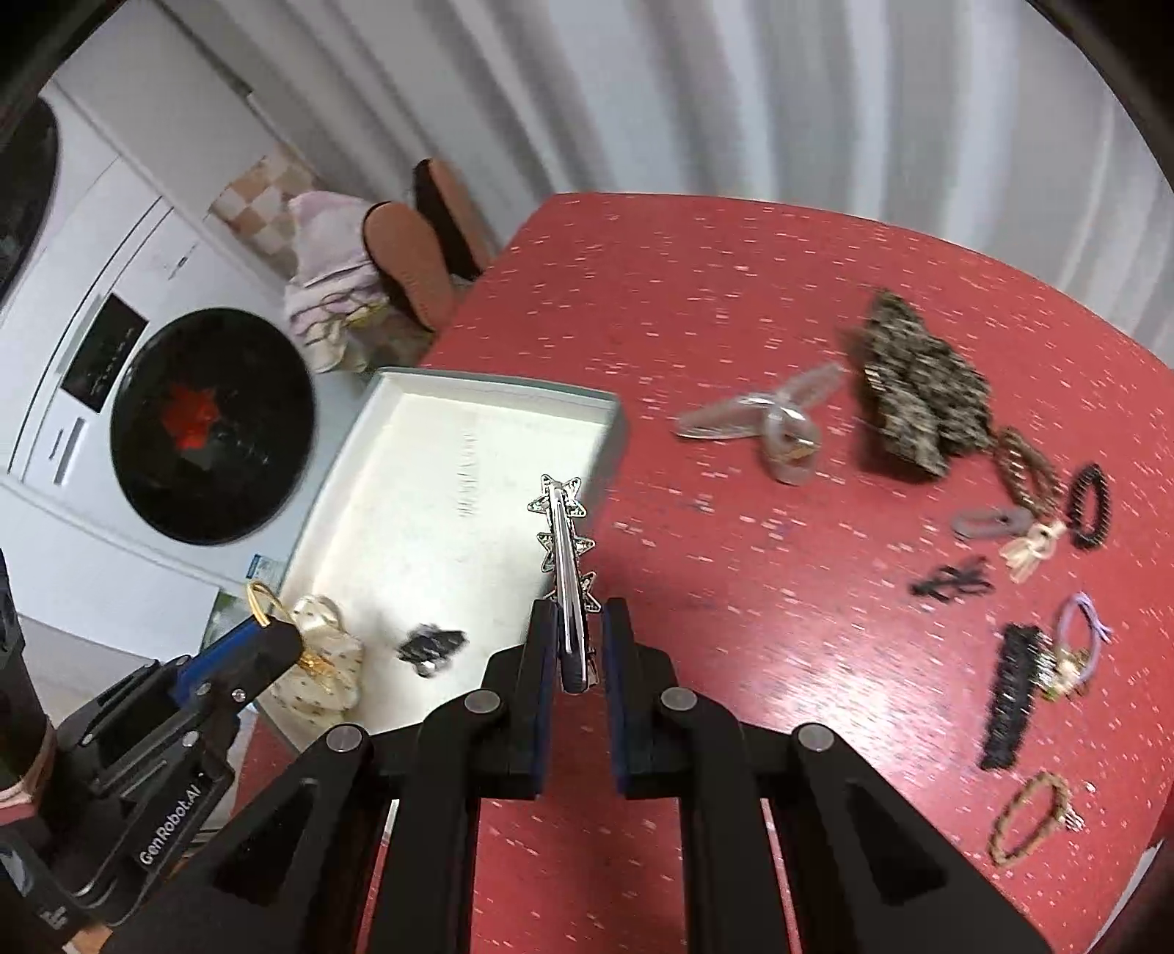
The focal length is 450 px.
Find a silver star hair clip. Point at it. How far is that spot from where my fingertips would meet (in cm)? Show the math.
Where the fingertips would meet: at (578, 626), depth ≈ 12.9 cm
Silver star hair clip: at (556, 501), depth ≈ 13.6 cm
Forward = object depth - fingertip depth = 13.6 - 12.9 = 0.7 cm
Right of the fingertips ≈ -0.7 cm
Down from the fingertips ≈ -3.7 cm
Total distance = sqrt(forward^2 + right^2 + down^2) = sqrt(0.7^2 + (-0.7)^2 + (-3.7)^2) = 3.8 cm
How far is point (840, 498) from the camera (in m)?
0.215
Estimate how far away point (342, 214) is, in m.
0.560
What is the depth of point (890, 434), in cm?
18.0
